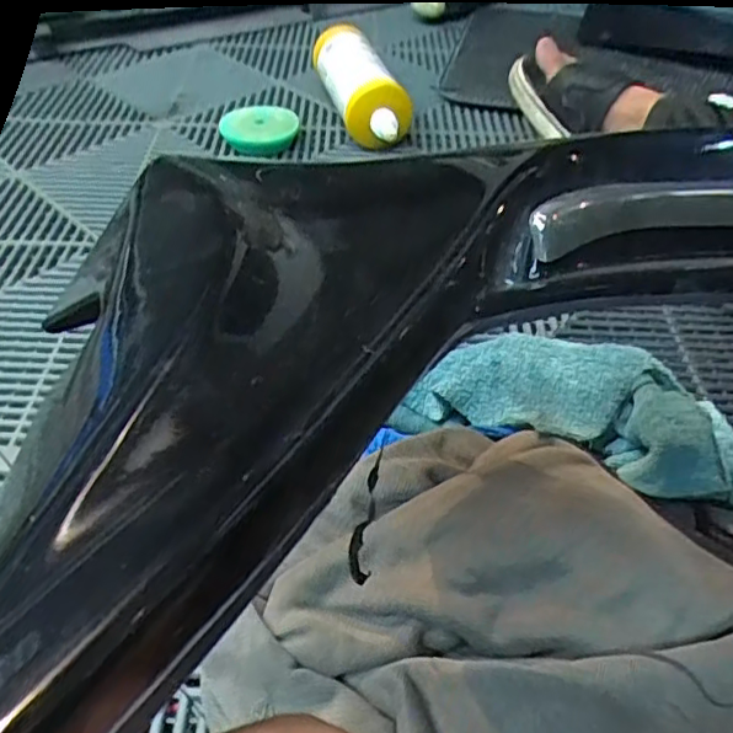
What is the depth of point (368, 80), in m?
0.92
